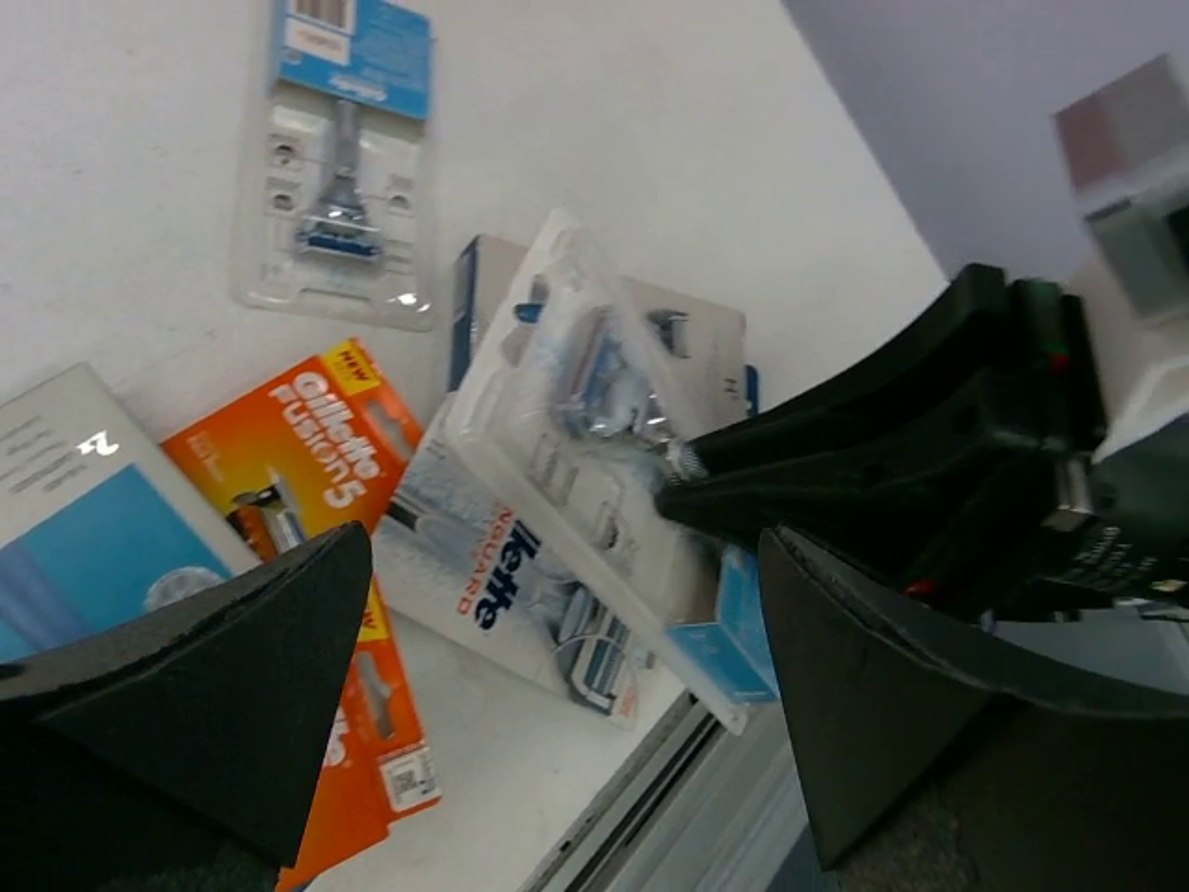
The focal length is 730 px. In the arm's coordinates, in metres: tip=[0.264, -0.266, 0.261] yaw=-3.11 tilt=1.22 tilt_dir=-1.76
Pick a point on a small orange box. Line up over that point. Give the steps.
Small orange box: at (307, 454)
Where the gripper would land: (328, 607)
Offset right in the image ≈ -0.022 m
Offset up in the image ≈ 0.068 m
Image right, in the arm's axes = (cos(yaw), sin(yaw)) = (cos(-3.11), sin(-3.11)) = (-1.000, -0.032)
Image up, in the arm's axes = (-sin(yaw), cos(yaw)) = (0.032, -1.000)
Move = offset right × image right + offset up × image up = -0.022 × (-1.000, -0.032) + 0.068 × (0.032, -1.000) = (0.024, -0.067) m
Goal = tip + move = (0.264, -0.266) + (0.024, -0.067) = (0.288, -0.333) m
Length of the move = √(0.024² + (-0.067)²) = 0.071 m
Lined up before the move (within 0.02 m)? 0.071 ≥ 0.02, so no
